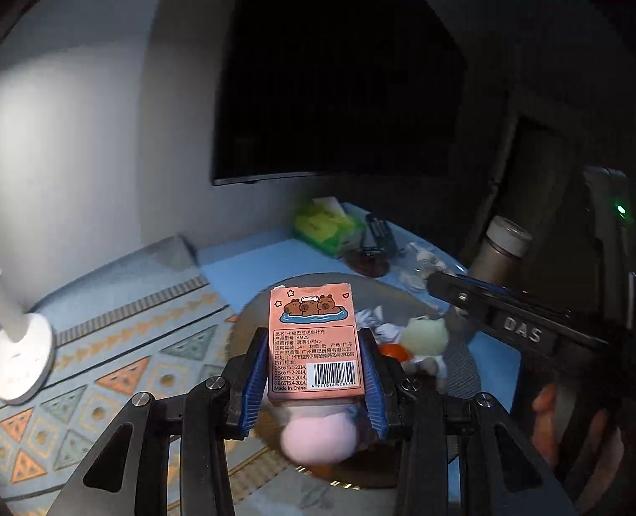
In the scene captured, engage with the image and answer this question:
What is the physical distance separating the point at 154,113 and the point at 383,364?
1.278ft

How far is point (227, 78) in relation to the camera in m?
0.226

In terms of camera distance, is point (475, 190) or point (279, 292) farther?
point (475, 190)

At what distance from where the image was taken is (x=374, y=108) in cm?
42.4

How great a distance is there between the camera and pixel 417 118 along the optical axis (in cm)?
55.1

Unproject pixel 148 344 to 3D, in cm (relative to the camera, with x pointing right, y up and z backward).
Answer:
(-21.4, -10.8, -26.0)

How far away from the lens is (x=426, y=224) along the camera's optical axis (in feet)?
3.706

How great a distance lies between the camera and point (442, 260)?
0.475 metres

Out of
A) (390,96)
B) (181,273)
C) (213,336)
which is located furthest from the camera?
(390,96)

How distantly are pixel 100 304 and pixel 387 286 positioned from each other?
43.6cm

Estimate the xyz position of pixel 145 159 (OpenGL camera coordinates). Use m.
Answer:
(-0.245, 0.144, -0.286)

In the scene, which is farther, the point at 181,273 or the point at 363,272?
the point at 363,272

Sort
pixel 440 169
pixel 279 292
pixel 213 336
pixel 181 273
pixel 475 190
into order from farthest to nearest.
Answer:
pixel 475 190 > pixel 440 169 > pixel 181 273 > pixel 213 336 > pixel 279 292

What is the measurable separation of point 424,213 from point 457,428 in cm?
112.8

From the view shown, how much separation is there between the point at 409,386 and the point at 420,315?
0.278 meters

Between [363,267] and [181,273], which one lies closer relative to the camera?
[181,273]

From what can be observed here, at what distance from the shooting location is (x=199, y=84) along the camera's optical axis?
0.283 meters

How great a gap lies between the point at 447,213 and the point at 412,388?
1.384 metres

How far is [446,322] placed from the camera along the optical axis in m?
0.312

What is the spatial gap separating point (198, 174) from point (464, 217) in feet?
5.213

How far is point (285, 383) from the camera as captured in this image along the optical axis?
0.339 ft

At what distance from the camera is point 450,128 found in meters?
0.739

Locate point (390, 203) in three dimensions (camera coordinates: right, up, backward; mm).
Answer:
(243, 183, -824)
